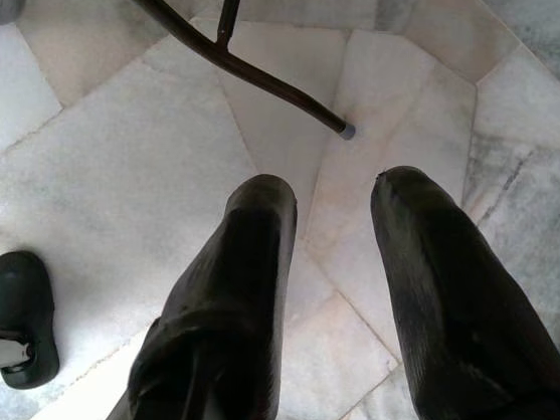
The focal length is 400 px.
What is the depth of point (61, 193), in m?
0.595
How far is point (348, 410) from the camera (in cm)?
65.6
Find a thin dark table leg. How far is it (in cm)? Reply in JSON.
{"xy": [250, 68], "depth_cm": 46.9}
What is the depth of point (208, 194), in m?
0.624
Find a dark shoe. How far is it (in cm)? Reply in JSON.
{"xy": [25, 316], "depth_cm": 55.0}
